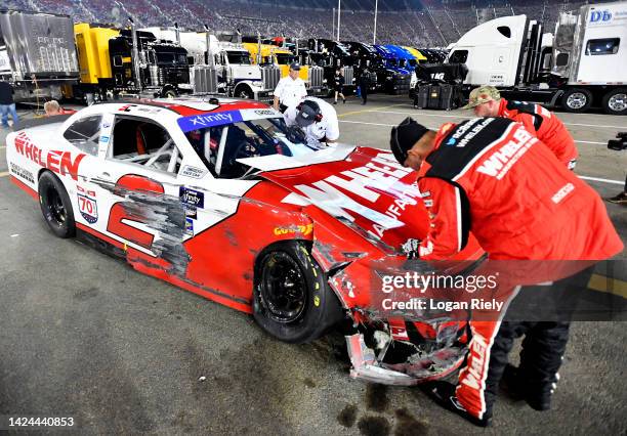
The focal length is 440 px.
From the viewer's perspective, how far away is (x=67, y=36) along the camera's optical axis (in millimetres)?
14961

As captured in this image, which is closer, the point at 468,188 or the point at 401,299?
the point at 468,188

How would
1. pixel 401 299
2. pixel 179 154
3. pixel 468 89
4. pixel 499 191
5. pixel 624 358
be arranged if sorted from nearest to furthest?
pixel 499 191
pixel 401 299
pixel 624 358
pixel 179 154
pixel 468 89

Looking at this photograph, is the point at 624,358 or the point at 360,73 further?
the point at 360,73

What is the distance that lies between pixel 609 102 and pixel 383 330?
1547 centimetres

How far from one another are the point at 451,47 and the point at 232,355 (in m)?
18.8

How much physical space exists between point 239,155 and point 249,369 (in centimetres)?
163

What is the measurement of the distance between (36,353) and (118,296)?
2.46 feet

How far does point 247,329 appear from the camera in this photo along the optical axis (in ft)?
9.91

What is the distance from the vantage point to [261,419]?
7.32 ft

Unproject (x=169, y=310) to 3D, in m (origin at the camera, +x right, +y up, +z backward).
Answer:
(-1.06, -0.68, -3.23)

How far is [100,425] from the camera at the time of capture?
7.17ft

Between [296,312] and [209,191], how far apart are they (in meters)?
0.99

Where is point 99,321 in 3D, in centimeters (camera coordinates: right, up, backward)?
(-151, -73, -309)

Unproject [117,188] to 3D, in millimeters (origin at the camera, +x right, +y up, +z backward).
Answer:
(-1584, 236, -3537)

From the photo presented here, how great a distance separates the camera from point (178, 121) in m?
3.33

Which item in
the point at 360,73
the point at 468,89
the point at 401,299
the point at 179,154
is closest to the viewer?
the point at 401,299

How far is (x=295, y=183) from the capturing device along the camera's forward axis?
2.85m

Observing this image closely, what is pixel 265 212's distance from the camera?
2654mm

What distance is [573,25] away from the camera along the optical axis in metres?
14.6

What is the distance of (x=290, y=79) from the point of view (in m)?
7.55

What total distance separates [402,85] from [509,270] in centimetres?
2162

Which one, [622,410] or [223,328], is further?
[223,328]
